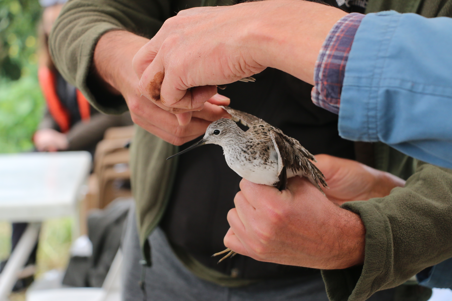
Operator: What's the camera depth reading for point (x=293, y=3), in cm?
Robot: 31.4 cm
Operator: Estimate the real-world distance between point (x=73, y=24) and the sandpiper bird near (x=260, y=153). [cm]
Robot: 25.8 cm
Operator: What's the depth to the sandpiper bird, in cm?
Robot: 40.2 cm
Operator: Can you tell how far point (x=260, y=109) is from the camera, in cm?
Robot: 46.6 cm
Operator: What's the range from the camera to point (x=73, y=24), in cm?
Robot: 49.0 cm
